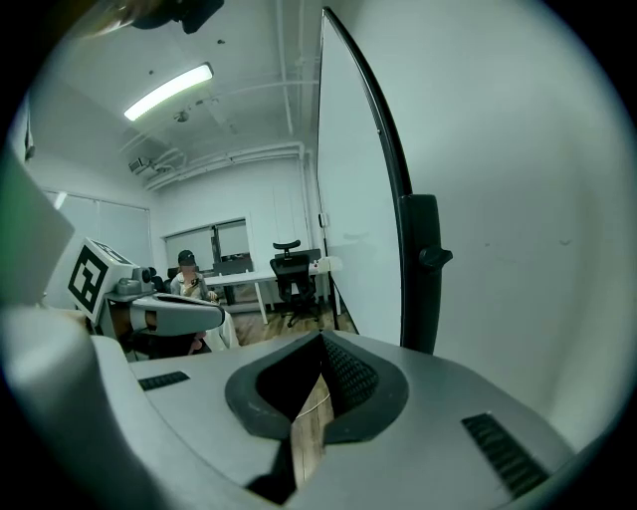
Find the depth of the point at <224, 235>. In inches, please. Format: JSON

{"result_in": 106.7}

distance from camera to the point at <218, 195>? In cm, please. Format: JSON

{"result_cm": 254.0}

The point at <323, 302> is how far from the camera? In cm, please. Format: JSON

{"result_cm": 264.2}

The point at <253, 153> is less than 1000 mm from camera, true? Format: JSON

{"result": false}

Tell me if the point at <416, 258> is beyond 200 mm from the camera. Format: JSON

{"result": false}

